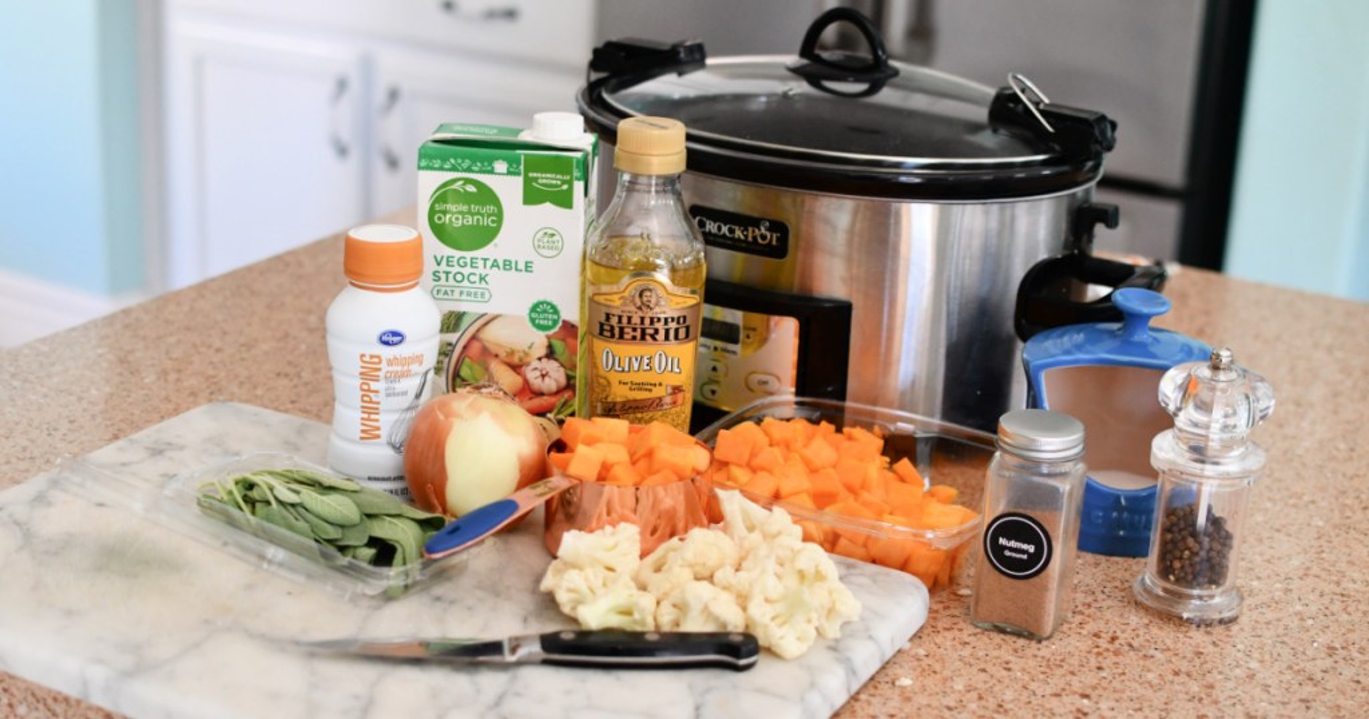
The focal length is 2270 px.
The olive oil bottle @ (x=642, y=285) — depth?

approximately 129.5 centimetres

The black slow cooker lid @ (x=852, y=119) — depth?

approximately 142.4 centimetres

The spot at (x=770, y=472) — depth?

approximately 129.9 centimetres

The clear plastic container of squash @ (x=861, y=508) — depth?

approximately 128.9 centimetres

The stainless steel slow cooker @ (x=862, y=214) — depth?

approximately 136.9 centimetres

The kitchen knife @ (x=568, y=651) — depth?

approximately 115.1 centimetres

